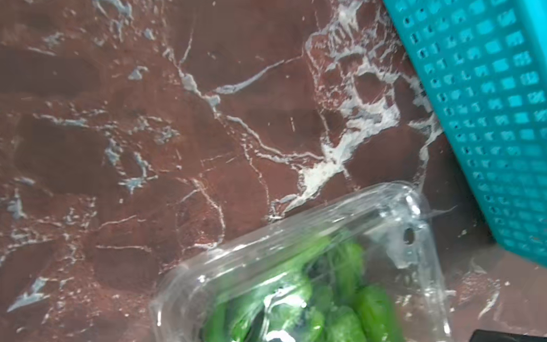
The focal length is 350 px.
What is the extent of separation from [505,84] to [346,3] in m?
0.112

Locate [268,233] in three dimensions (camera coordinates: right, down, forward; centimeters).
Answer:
(-0.2, 3.5, 20.6)

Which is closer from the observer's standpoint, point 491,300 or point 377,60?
point 377,60

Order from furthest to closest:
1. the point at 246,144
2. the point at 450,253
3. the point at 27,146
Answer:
the point at 450,253, the point at 246,144, the point at 27,146

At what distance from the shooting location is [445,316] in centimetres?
25.5

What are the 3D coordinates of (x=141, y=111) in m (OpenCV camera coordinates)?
(-0.063, -0.026, 0.186)

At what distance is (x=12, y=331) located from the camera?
0.159m

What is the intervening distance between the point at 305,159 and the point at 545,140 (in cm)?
13.8

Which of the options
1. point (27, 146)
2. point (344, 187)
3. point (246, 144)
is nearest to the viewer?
point (27, 146)

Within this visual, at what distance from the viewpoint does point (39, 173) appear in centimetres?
16.8

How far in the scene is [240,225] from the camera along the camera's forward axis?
0.200m

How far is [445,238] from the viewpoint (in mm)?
262

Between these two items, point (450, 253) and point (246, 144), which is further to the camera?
point (450, 253)

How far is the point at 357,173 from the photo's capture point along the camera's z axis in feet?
0.768

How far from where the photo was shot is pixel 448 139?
0.859 ft

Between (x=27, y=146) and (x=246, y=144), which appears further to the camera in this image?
(x=246, y=144)

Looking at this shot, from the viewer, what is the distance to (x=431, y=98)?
10.05 inches

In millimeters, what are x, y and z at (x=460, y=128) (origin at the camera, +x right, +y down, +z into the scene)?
(135, -28, 243)

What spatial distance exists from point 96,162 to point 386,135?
17.8cm

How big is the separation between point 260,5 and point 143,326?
0.175m

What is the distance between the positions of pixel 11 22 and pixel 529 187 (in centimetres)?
28.8

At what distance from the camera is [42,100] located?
6.75 inches

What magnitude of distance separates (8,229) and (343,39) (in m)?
0.203
